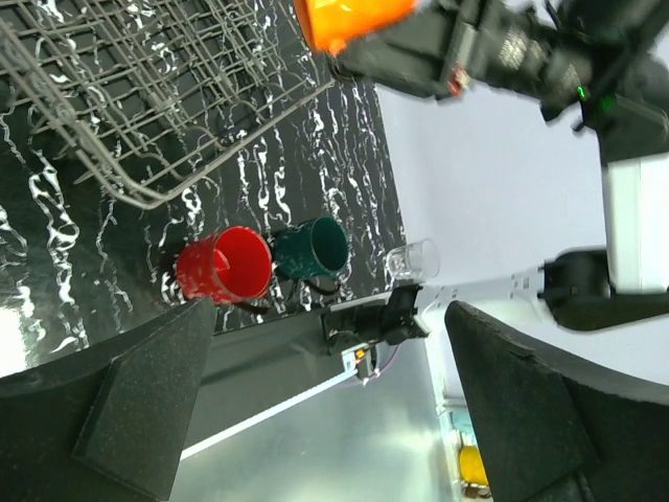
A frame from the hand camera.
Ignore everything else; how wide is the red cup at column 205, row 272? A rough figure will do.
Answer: It measures about 11 centimetres.
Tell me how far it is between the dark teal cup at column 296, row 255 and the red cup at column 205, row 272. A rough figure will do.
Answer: About 17 centimetres.
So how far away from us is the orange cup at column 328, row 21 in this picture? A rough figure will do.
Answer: About 29 centimetres from the camera.
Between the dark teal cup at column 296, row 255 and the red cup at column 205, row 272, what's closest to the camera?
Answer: The red cup is closer.
